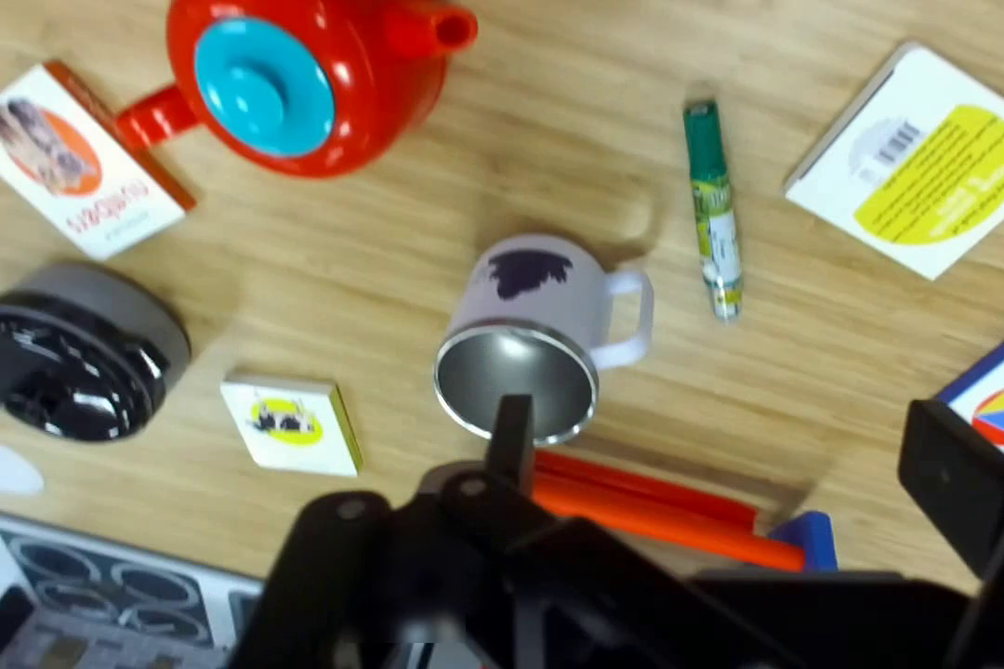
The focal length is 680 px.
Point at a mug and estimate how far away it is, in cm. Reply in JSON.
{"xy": [526, 347], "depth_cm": 35.3}
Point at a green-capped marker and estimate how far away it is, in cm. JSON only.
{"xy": [704, 140], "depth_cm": 34.5}
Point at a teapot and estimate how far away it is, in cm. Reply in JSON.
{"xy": [308, 75], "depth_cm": 27.2}
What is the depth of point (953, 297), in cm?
41.3
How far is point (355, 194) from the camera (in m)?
0.414
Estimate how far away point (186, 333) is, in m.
0.516
